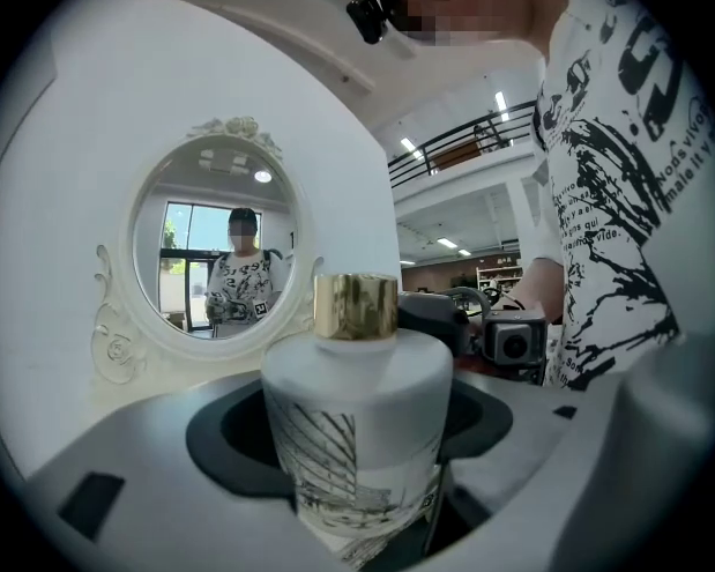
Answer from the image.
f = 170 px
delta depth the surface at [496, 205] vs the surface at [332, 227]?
The surface at [496, 205] is farther by 189.7 centimetres.
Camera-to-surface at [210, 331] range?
The depth is 36.2 centimetres.
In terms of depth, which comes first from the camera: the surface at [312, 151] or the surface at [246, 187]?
Should be the surface at [246, 187].
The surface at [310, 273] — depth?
Roughly 53.0 centimetres from the viewpoint.
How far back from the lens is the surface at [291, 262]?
52.9 centimetres from the camera.
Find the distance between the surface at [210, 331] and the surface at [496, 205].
I get 398.4 centimetres.
